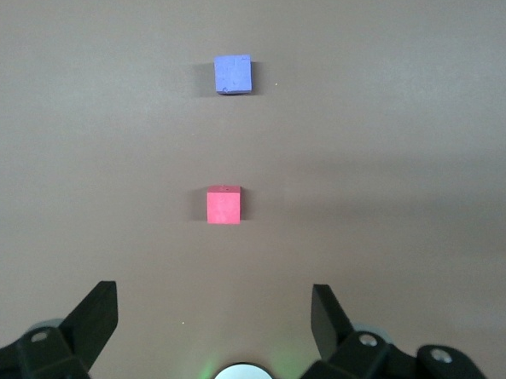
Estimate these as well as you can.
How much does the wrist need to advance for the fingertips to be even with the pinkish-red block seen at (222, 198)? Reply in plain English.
The fingertips would draw even with the pinkish-red block seen at (222, 198) after a forward move of 44.0 centimeters.
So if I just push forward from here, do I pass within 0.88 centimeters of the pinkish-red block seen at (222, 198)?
No
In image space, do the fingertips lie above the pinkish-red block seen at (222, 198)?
No.
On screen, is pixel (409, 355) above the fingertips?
No.
